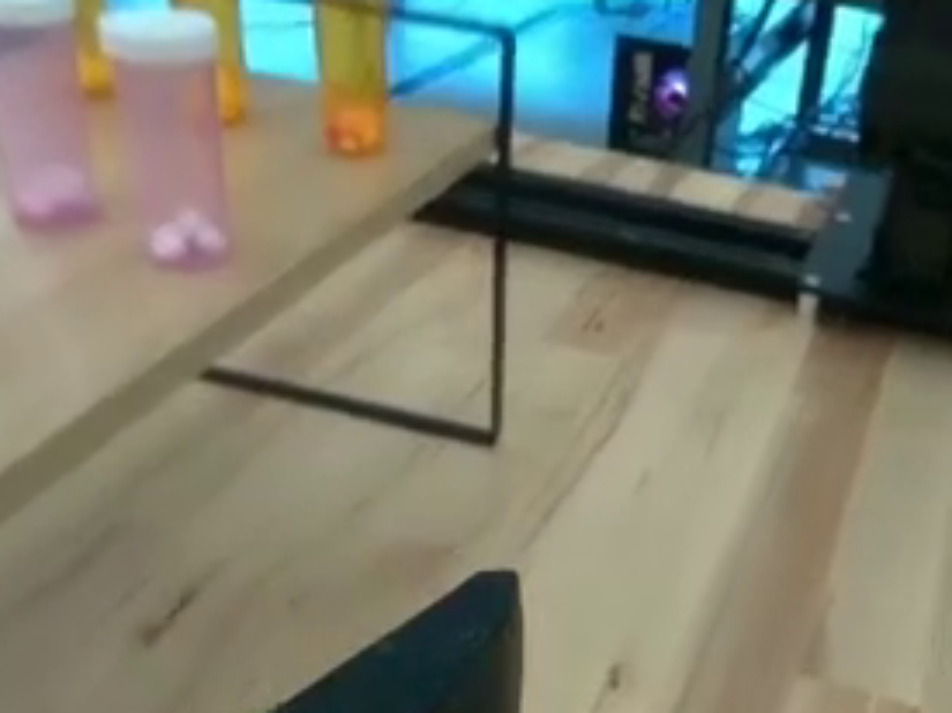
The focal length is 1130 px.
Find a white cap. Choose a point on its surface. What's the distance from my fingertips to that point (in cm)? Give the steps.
Where the fingertips would meet: pixel (742, 618), depth ≈ 11.0 cm
White cap: pixel (167, 36), depth ≈ 26.5 cm
Forward = object depth − fingertip depth = 26.5 − 11.0 = 15.5 cm
Right of the fingertips ≈ -12.2 cm
Down from the fingertips ≈ -11.1 cm
Distance = √(forward² + right² + down²) = √(15.5² + (-12.2)² + (-11.1)²) = 22.6 cm
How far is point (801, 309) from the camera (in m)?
0.641
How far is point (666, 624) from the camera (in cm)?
41.4
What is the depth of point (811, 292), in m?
0.627
